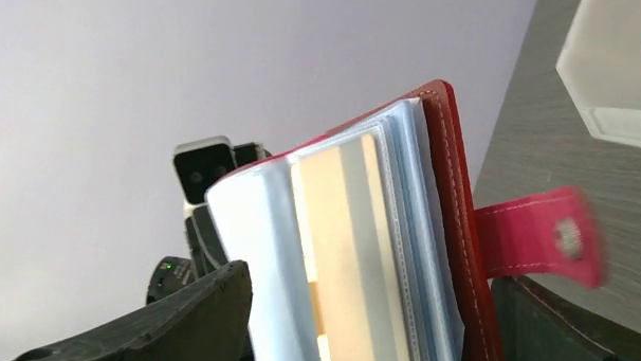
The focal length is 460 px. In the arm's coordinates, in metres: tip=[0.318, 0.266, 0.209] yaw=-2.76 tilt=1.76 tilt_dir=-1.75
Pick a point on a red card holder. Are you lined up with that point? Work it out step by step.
Red card holder: at (528, 235)
Spot straight below the gripper: (370, 272)
Offset right in the image ≈ 0.034 m
Offset up in the image ≈ -0.025 m, after correcting for the viewing angle (in raw pixels, the point is above the landing spot)
Image right, in the arm's axes = (cos(yaw), sin(yaw)) = (cos(-2.76), sin(-2.76)) = (-0.928, -0.372)
Image up, in the arm's axes = (-sin(yaw), cos(yaw)) = (0.372, -0.928)
Move = offset right × image right + offset up × image up = 0.034 × (-0.928, -0.372) + (-0.025) × (0.372, -0.928) = (-0.041, 0.011) m
New position = tip + move = (0.318, 0.266) + (-0.041, 0.011) = (0.277, 0.277) m
Distance to move = √((-0.041)² + 0.011²) = 0.042 m
Lined up (within 0.02 m)? 0.042 ≥ 0.02, so no
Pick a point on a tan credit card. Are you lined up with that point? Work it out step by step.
Tan credit card: at (339, 193)
Spot straight below the gripper: (370, 272)
Offset right in the image ≈ 0.019 m, after correcting for the viewing angle (in raw pixels, the point is left of the landing spot)
Offset up in the image ≈ 0.011 m
Image right, in the arm's axes = (cos(yaw), sin(yaw)) = (cos(-2.76), sin(-2.76)) = (-0.928, -0.372)
Image up, in the arm's axes = (-sin(yaw), cos(yaw)) = (0.372, -0.928)
Move = offset right × image right + offset up × image up = 0.019 × (-0.928, -0.372) + 0.011 × (0.372, -0.928) = (-0.014, -0.017) m
New position = tip + move = (0.318, 0.266) + (-0.014, -0.017) = (0.304, 0.249) m
Distance to move = √((-0.014)² + (-0.017)²) = 0.022 m
Lined up (within 0.02 m)? 0.022 ≥ 0.02, so no
